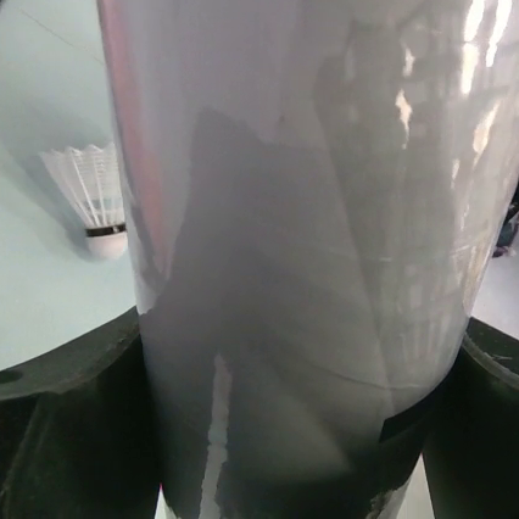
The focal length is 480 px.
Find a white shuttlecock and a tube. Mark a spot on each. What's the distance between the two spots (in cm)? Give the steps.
White shuttlecock: pixel (85, 174), depth ~ 31.9 cm
Tube: pixel (329, 98), depth ~ 5.8 cm
Gap across the image ~ 15.1 cm
Depth gap = 31.9 - 5.8 = 26.1 cm
Distance = sqrt(gap across the image**2 + depth gap**2) = sqrt(15.1**2 + 26.1**2) = 30.2 cm
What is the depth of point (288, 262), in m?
0.068
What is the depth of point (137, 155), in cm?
7.0
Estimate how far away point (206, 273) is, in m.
0.072
